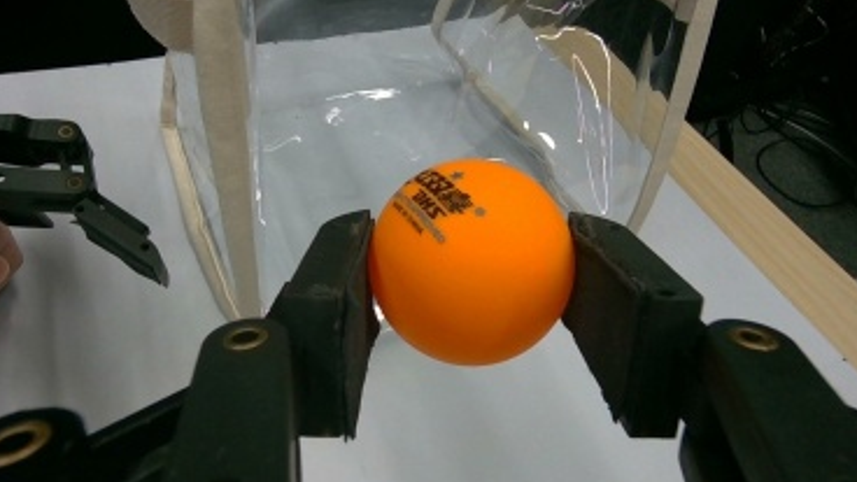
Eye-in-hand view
[request] Assess: is the orange ball too wide for a finger spread of 0.049 m? Write 1 for yes and 0 for no.
[reply] 0
[request] Can you tell whether the orange ball is farther from the camera or closer to it than the bag located at column 371, row 61?
[reply] Closer.
[request] The orange ball is the goal: which vertical direction on screen gets the bag located at column 371, row 61 there?
[reply] Down.
